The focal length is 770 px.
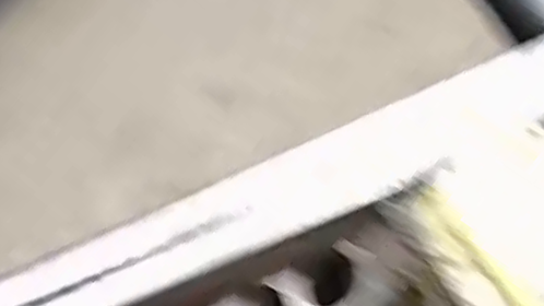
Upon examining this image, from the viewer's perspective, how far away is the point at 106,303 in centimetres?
43.5

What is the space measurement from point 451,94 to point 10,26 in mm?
292

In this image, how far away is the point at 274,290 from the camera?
490 millimetres

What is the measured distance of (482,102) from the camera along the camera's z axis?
495 mm

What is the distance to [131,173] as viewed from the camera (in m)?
0.463

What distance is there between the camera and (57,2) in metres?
0.508

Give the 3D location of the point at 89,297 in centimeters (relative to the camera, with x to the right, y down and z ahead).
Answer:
(-10.6, 8.4, 43.6)

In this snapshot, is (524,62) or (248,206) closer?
(248,206)

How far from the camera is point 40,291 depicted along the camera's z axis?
0.435m

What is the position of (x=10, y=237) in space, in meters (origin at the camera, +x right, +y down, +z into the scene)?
(-0.156, 0.051, 0.447)

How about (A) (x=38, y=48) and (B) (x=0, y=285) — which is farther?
(A) (x=38, y=48)

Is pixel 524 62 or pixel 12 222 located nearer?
pixel 12 222

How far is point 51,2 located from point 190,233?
7.41 inches

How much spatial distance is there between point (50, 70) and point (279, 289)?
0.667 ft

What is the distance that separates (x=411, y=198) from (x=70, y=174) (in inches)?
7.99

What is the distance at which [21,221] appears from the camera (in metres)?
0.451

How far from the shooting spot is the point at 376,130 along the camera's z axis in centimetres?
48.7

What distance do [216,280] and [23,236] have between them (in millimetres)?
123

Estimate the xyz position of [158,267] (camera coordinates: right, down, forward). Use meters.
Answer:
(-0.066, 0.066, 0.442)

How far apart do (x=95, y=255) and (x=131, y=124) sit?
0.281ft

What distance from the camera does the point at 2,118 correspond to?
0.473 metres
